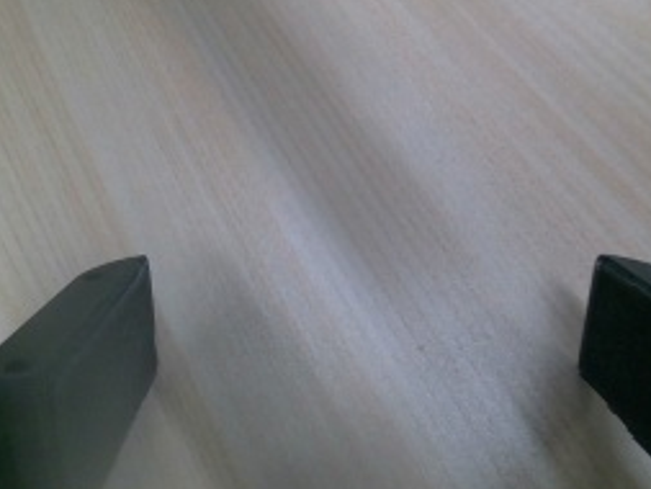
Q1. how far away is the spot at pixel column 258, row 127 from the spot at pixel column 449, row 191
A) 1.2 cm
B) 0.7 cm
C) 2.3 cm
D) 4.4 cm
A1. D

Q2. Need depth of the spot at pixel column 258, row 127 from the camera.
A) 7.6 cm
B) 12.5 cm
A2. B

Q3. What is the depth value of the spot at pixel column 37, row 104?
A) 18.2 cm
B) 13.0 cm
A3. B

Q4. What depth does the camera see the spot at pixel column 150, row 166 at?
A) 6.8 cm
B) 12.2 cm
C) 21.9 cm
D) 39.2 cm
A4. B

